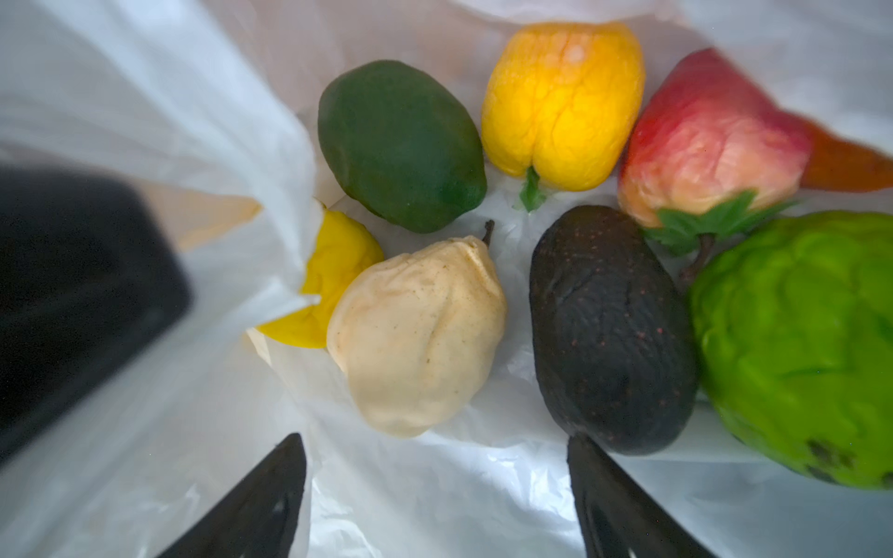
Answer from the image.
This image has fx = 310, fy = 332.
If the cream-white fruit located at (x=416, y=326) is struck on the side facing toward the black oval fruit located at (x=615, y=357), which way does it get knocked from the camera's view, left or right?
A: left B: right
A
Scanning the image from right to left, would you reach the black oval fruit located at (x=615, y=357) after or before the gripper?
A: after B: before
B
